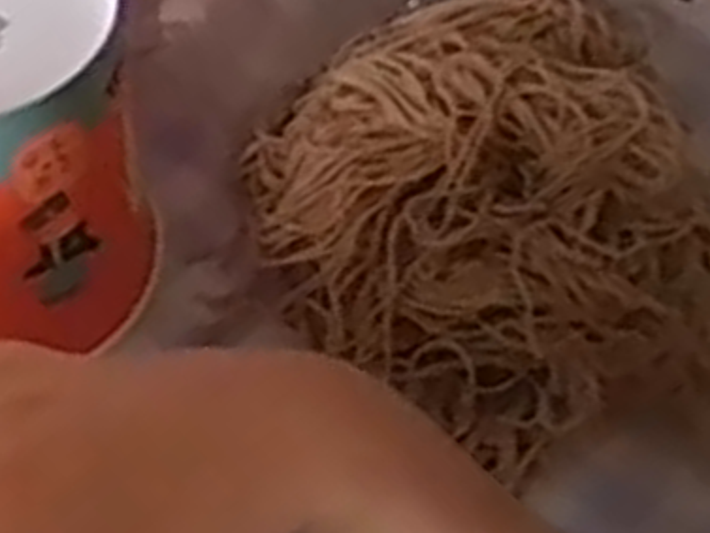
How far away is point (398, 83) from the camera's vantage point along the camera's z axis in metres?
0.607

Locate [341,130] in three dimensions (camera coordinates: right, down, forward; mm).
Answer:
(-6, -56, 617)

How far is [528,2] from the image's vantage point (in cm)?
68.2

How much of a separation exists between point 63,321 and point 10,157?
3.47 inches

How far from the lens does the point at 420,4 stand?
26.75 inches

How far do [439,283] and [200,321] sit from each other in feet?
0.359

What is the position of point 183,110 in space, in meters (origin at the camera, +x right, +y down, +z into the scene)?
(-0.074, -0.068, 0.640)

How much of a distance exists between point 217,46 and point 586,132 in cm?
15.7

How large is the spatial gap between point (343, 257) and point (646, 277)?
0.126m

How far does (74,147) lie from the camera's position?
519 mm

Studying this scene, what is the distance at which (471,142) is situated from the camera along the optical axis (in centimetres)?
60.5

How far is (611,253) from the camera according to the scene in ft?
2.037

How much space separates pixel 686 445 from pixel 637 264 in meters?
0.076

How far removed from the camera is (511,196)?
61.9cm

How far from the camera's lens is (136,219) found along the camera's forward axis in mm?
578

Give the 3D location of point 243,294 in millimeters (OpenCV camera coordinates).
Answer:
(-47, 12, 621)

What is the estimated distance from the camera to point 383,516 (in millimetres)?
350

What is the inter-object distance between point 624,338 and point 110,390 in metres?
0.306
